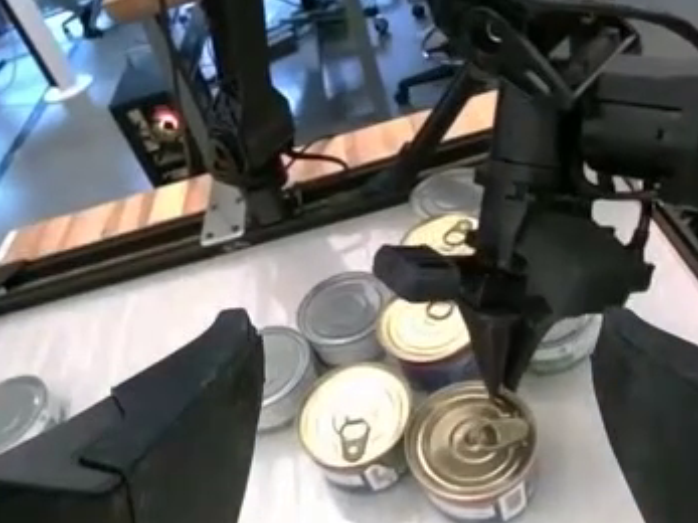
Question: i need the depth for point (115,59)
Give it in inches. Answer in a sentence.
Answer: From where the picture was taken, point (115,59) is about 161.8 inches away.

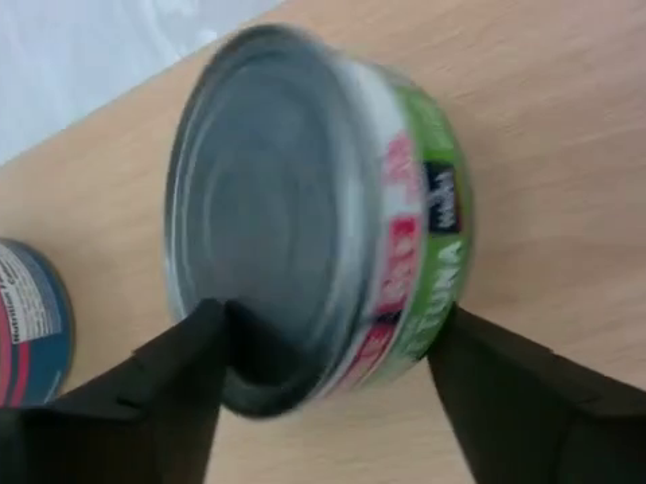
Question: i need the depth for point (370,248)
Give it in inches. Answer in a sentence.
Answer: From where the picture was taken, point (370,248) is about 3.1 inches away.

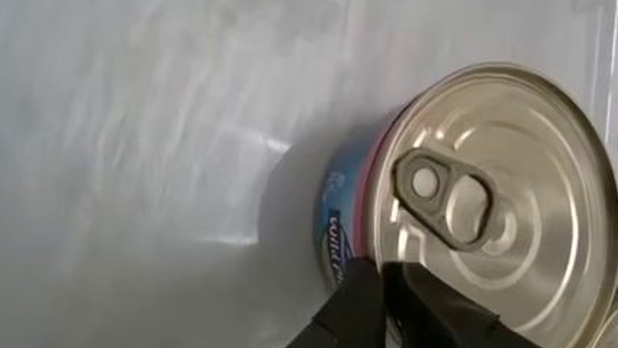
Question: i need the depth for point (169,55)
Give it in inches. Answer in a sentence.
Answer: From where the picture was taken, point (169,55) is about 4.8 inches away.

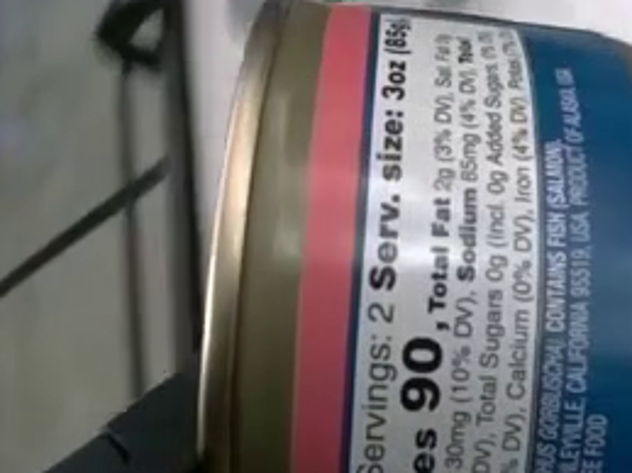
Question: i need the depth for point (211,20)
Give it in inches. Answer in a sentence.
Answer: From where the picture was taken, point (211,20) is about 25.4 inches away.

